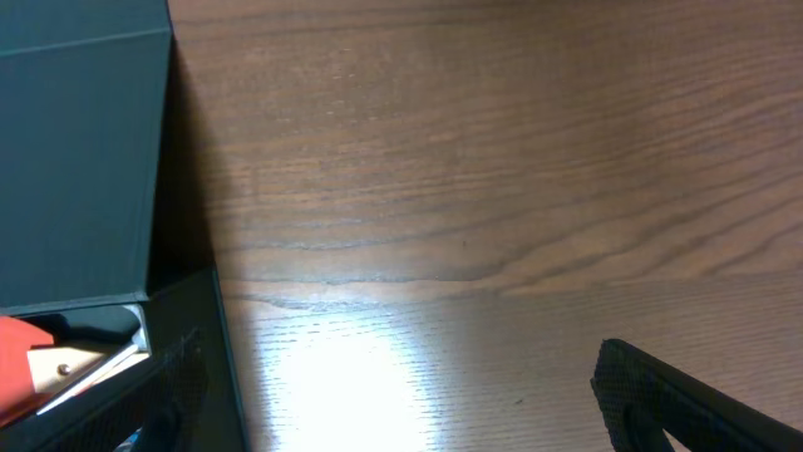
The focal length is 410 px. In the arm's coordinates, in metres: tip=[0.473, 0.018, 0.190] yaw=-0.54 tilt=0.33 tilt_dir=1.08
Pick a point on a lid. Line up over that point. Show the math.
Lid: at (84, 48)
Spot straight below the gripper: (403, 246)
Error right in the image ≈ -0.222 m
Error up in the image ≈ 0.136 m
Image right, in the arm's axes = (cos(yaw), sin(yaw)) = (cos(-0.54), sin(-0.54)) = (0.858, -0.514)
Image up, in the arm's axes = (-sin(yaw), cos(yaw)) = (0.514, 0.858)
Move = error right × image right + error up × image up = -0.222 × (0.858, -0.514) + 0.136 × (0.514, 0.858) = (-0.121, 0.231) m
New position = tip + move = (0.473, 0.018) + (-0.121, 0.231) = (0.352, 0.249) m
Length of the move = √((-0.121)² + 0.231²) = 0.261 m
Lined up to begin with (within 0.02 m)? 0.261 ≥ 0.02, so no
